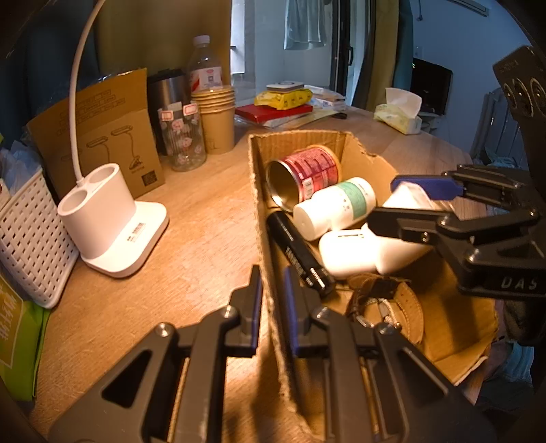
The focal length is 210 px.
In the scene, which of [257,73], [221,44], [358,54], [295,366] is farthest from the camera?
[257,73]

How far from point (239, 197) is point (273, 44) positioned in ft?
8.22

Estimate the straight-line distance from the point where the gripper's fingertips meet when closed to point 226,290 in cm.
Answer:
5.1

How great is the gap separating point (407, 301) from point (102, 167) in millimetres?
326

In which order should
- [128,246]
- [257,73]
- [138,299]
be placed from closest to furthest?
1. [138,299]
2. [128,246]
3. [257,73]

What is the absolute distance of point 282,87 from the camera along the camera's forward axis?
16.09 inches

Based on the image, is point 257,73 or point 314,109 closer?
point 314,109

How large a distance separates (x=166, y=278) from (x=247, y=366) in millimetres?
103

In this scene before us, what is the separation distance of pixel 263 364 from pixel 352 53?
1.32 metres

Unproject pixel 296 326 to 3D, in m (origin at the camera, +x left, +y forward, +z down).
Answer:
(-0.010, 0.073, 0.041)

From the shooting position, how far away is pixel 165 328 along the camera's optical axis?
0.06 meters

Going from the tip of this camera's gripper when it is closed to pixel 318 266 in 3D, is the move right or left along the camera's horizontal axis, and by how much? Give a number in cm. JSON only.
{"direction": "right", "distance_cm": 3.5}

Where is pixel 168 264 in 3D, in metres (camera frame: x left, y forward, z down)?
(0.096, 0.176, 0.041)

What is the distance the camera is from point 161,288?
6.14 inches

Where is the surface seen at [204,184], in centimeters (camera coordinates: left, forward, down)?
(9.3, 27.5, -4.9)

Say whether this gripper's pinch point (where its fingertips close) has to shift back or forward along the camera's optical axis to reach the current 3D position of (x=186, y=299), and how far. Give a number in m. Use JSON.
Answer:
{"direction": "forward", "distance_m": 0.021}

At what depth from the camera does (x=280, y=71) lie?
6.818 feet

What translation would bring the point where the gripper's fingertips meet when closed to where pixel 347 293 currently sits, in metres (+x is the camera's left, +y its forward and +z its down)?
(-0.060, 0.022, 0.024)

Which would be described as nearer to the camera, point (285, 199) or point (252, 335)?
point (252, 335)

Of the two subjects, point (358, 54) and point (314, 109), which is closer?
point (314, 109)

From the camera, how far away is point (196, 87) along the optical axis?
306 mm

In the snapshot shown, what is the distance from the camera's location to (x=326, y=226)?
0.17 meters

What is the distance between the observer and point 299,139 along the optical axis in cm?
23.8

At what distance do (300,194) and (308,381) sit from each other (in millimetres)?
151

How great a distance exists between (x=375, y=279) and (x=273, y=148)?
181mm

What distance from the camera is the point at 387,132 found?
1.474 ft

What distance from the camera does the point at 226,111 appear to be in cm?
29.8
